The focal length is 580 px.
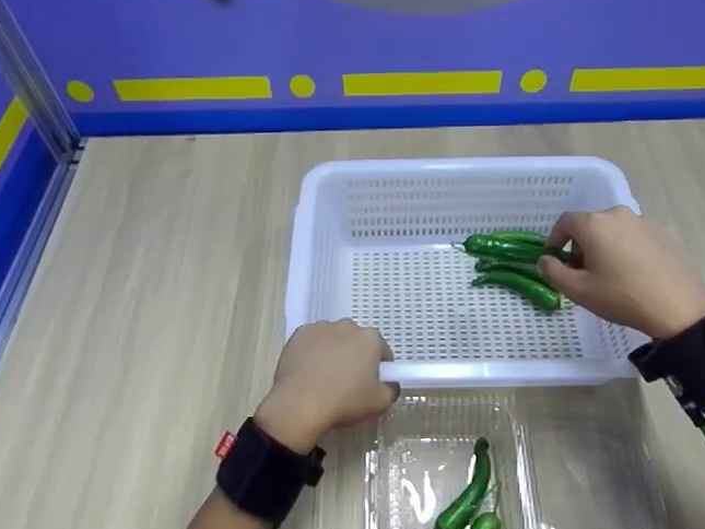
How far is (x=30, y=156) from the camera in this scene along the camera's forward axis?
0.845 metres

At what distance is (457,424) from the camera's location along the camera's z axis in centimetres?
56.1

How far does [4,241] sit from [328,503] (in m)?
0.562

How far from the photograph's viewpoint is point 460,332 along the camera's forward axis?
0.625 meters

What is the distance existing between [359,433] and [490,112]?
0.507 metres

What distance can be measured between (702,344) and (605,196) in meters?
0.276

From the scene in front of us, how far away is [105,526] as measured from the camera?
526 millimetres

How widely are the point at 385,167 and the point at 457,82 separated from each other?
0.244 m

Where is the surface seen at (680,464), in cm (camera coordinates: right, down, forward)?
(30.9, 18.9, 52.1)

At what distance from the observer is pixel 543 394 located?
584 mm

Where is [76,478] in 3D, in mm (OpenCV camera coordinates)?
(-264, 206, 556)

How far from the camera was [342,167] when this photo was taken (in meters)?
0.642

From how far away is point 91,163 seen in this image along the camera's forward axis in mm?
831

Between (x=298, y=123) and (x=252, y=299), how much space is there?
0.310 meters

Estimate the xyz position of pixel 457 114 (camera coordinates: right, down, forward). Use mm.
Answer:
(152, -215, 840)

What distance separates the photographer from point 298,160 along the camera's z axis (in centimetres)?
82.3

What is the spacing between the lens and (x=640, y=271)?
0.409m

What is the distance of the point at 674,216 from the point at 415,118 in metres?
0.372
